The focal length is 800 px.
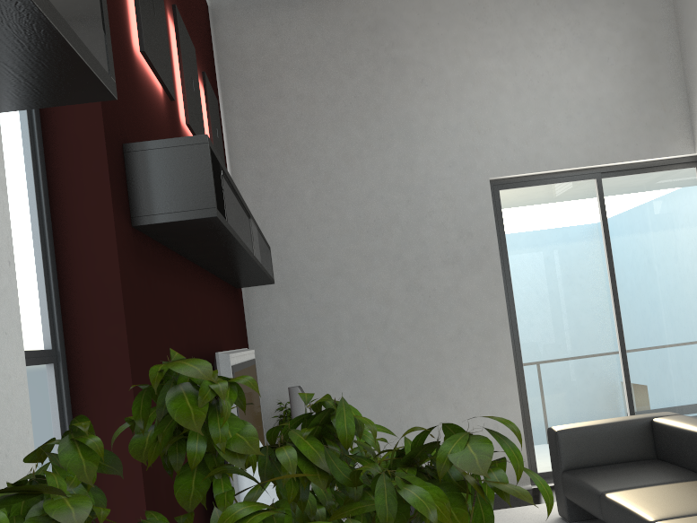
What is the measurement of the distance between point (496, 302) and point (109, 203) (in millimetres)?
4789

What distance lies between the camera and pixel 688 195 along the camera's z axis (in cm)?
717

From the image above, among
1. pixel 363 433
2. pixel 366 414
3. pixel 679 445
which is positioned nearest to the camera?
pixel 363 433

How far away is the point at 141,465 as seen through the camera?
252 cm

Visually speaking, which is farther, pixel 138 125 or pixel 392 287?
pixel 392 287

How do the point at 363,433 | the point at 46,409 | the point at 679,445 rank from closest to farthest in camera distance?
the point at 363,433, the point at 46,409, the point at 679,445

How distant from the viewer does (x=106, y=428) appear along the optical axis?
2525 millimetres

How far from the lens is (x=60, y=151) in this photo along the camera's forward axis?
2606mm

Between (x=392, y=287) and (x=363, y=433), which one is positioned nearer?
(x=363, y=433)

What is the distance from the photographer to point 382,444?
673cm

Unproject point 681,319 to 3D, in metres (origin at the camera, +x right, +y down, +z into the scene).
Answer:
(2.95, 0.52, 7.06)

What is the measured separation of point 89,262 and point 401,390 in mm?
4539

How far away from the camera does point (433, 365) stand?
681cm

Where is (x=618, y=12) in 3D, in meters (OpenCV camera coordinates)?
(2.40, -2.21, 7.17)

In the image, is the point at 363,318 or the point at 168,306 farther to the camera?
the point at 363,318

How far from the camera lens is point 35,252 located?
7.99ft

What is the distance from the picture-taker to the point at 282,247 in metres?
6.87

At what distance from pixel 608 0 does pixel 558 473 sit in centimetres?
424

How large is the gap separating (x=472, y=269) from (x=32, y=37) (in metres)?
5.97

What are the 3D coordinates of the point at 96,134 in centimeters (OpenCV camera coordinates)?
(-82, -42, 262)

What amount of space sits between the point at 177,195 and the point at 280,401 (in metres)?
4.14

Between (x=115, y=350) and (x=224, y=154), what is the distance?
444 cm

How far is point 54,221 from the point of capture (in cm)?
258
